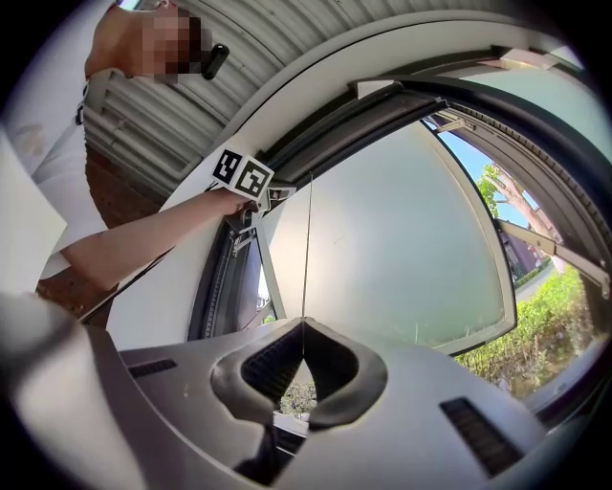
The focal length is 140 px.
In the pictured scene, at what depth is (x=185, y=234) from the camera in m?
0.212

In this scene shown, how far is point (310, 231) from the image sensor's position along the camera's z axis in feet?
1.806

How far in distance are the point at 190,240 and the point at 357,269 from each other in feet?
1.967

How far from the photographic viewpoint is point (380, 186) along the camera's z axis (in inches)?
16.66

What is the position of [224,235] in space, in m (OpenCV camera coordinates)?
(-0.331, -0.042, 0.543)

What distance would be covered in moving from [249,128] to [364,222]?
1.205 m

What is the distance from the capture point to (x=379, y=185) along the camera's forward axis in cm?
42.4

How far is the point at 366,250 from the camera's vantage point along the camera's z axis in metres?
0.433

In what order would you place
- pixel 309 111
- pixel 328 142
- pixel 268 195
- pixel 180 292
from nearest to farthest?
pixel 268 195 < pixel 180 292 < pixel 328 142 < pixel 309 111

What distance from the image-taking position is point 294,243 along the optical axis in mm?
584

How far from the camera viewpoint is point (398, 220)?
0.388 meters

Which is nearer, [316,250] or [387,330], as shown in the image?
[387,330]

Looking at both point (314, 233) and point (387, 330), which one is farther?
point (314, 233)

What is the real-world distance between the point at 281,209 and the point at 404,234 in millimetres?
498

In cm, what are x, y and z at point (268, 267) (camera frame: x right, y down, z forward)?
(-16.5, 9.5, 62.5)

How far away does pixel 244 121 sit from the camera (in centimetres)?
95.3

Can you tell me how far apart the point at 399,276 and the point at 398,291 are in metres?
0.045
